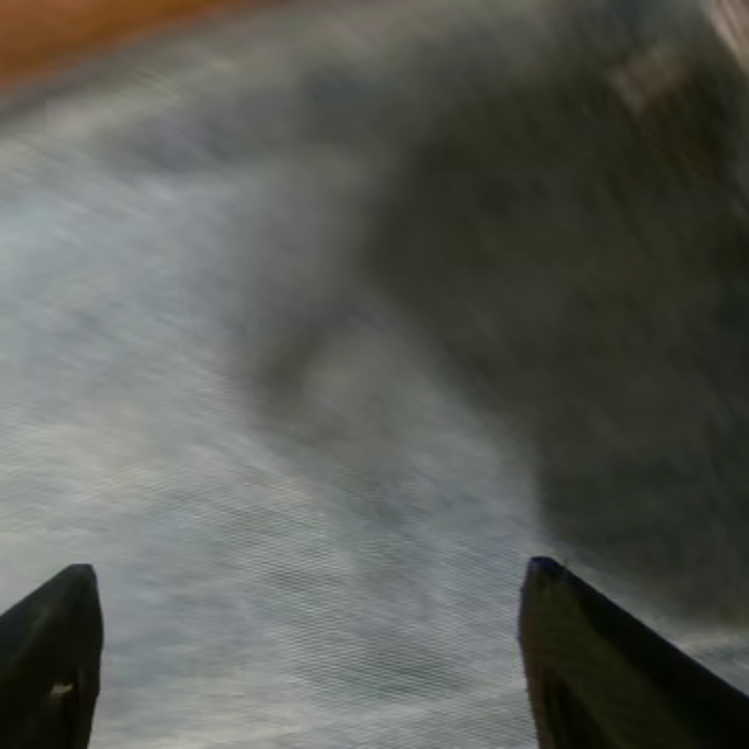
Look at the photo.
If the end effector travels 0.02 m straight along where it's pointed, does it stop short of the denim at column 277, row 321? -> Yes
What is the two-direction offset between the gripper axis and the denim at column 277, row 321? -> 0.005 m left and 0.027 m up
